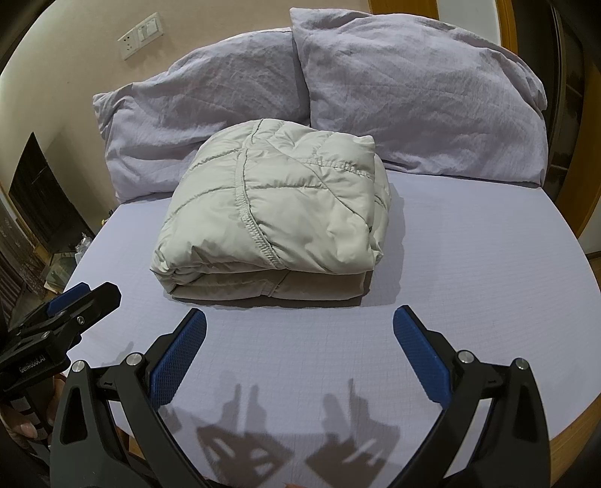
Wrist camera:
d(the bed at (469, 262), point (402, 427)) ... 8.4 inches.
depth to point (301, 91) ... 16.1 inches.
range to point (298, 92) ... 16.0 inches.
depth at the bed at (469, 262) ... 9.5 inches.
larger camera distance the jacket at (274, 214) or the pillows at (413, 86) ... The pillows.
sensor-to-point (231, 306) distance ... 10.5 inches.
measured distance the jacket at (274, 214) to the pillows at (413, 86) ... 12.8 inches.
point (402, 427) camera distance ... 5.6 inches.
